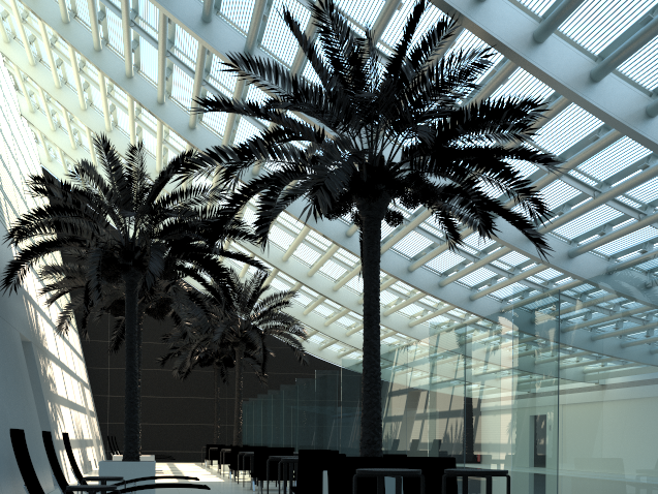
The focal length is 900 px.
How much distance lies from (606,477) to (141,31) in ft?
54.6

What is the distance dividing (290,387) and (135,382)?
8.94 m

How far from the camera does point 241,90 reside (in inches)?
800

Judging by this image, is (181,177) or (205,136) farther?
(205,136)

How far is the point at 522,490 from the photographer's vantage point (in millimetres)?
8733

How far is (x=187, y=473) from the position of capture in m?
27.3

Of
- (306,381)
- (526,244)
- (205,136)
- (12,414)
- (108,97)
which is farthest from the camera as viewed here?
(108,97)

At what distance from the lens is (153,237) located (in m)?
18.5

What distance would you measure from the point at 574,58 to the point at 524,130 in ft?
3.76

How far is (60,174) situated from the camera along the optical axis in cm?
4179

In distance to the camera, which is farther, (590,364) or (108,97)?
(108,97)

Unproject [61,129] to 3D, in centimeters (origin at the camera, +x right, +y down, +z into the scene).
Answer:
(-1014, -427, 3676)

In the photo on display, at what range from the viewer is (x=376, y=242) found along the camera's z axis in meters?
12.5

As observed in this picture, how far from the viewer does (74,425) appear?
88.6 ft

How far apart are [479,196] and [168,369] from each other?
105 ft

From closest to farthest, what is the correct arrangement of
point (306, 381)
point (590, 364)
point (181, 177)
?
1. point (590, 364)
2. point (181, 177)
3. point (306, 381)

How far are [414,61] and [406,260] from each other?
12316mm

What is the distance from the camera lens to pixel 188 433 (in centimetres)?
4095

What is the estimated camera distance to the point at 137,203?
1728 centimetres

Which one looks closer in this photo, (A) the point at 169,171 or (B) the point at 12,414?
(B) the point at 12,414

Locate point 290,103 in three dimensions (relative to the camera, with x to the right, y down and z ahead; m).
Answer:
(-0.43, -1.60, 11.03)

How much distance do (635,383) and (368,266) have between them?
212 inches

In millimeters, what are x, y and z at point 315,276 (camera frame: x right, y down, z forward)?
(-444, 991, 30512)
